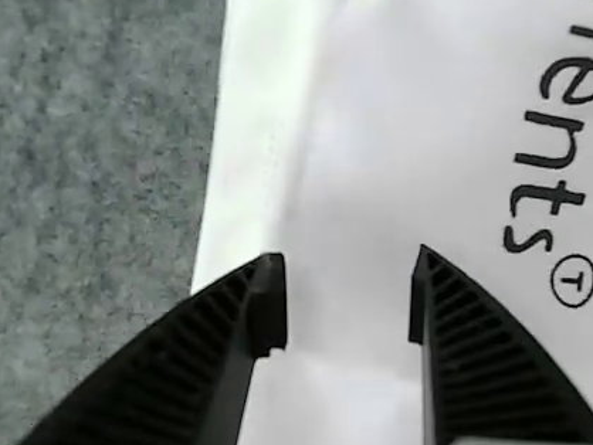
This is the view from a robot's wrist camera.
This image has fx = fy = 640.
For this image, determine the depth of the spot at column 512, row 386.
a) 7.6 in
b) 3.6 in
b

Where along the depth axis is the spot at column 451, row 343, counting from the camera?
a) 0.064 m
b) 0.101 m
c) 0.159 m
b

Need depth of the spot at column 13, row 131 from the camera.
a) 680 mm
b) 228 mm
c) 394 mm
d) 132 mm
d

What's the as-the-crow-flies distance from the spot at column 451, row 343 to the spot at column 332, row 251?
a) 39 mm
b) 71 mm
a

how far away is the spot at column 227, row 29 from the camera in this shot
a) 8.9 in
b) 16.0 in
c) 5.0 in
c

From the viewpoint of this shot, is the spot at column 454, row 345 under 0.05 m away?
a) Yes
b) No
b

